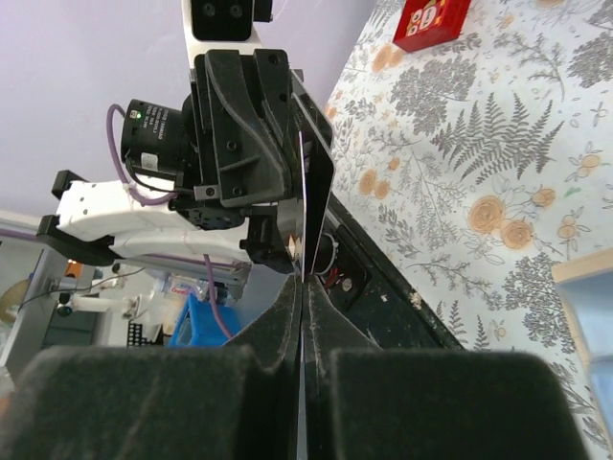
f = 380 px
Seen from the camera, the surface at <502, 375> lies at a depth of 0.03 meters.
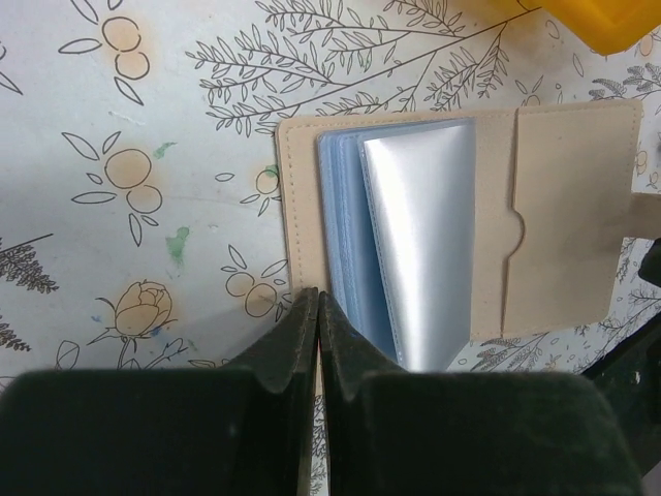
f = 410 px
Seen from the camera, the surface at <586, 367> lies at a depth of 0.25 meters.
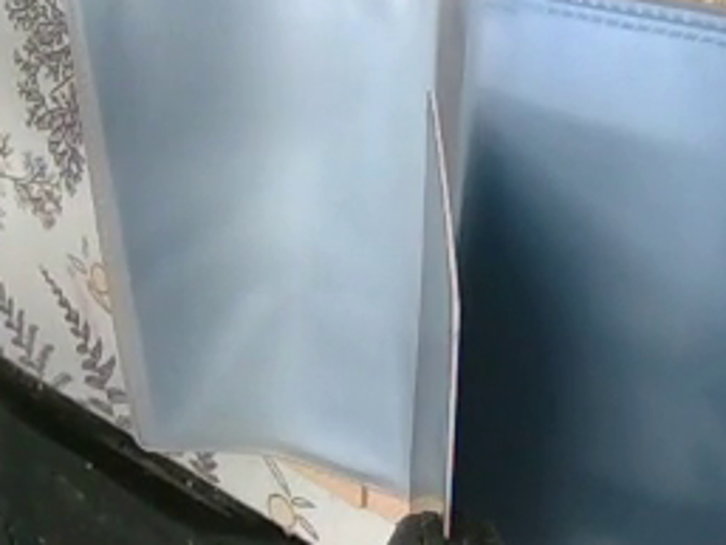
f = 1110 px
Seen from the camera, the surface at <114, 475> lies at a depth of 0.30 meters.
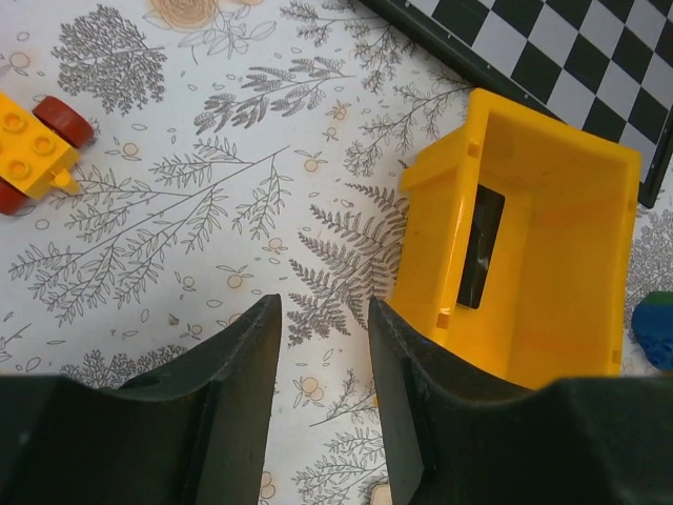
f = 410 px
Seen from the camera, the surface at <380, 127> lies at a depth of 0.28 meters.
